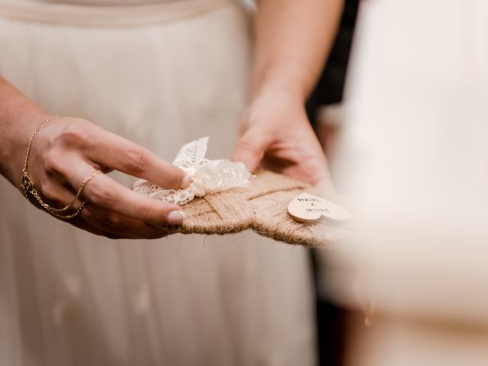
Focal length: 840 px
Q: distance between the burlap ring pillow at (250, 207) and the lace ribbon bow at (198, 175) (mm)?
Looks like 50 millimeters.
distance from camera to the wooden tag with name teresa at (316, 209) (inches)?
About 25.7 inches.
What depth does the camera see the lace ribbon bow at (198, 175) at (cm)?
Close to 67.1 centimeters.
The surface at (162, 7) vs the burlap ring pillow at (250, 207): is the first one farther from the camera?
Yes
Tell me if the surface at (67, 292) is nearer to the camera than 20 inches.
No
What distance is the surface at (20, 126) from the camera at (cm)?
About 64.4 centimeters.
